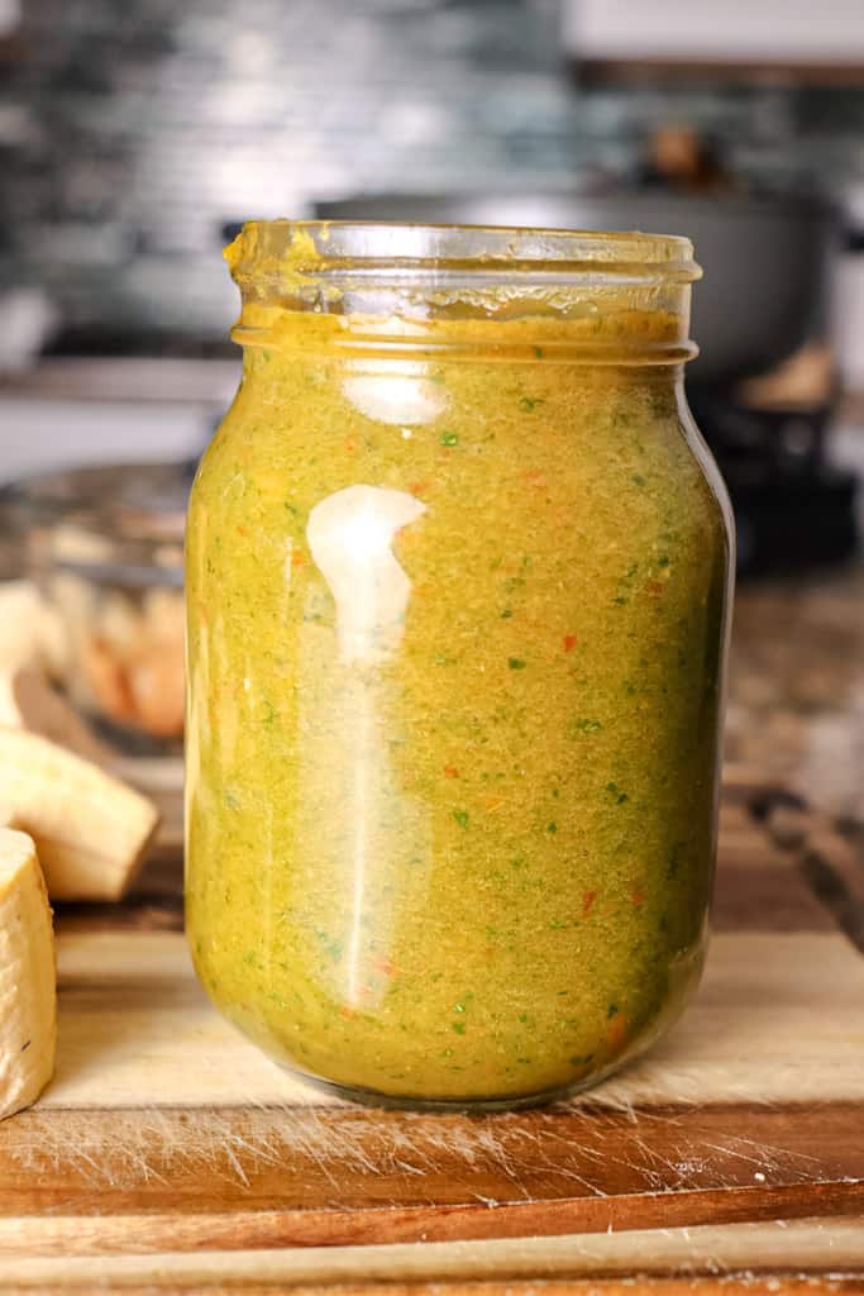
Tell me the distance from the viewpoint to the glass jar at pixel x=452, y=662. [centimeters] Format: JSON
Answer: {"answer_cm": 31.8}
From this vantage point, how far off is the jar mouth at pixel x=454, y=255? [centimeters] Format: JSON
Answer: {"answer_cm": 31.7}
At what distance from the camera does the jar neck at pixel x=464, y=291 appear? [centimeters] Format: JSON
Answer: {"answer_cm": 31.8}
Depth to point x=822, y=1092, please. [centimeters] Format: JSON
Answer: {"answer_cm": 35.0}
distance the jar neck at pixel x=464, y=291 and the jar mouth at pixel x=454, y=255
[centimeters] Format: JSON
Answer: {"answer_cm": 0.6}
